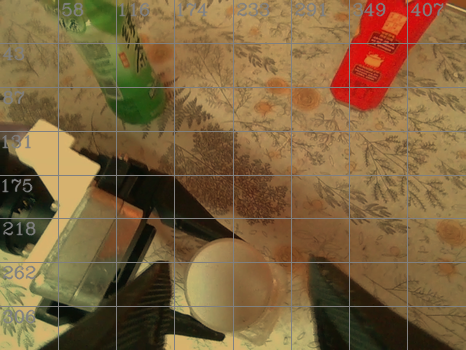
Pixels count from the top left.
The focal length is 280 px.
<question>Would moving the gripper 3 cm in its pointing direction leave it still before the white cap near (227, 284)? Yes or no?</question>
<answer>No</answer>
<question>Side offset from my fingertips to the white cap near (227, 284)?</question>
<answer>0.5 cm to the left</answer>
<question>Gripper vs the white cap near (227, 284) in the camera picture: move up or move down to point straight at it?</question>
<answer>Down</answer>
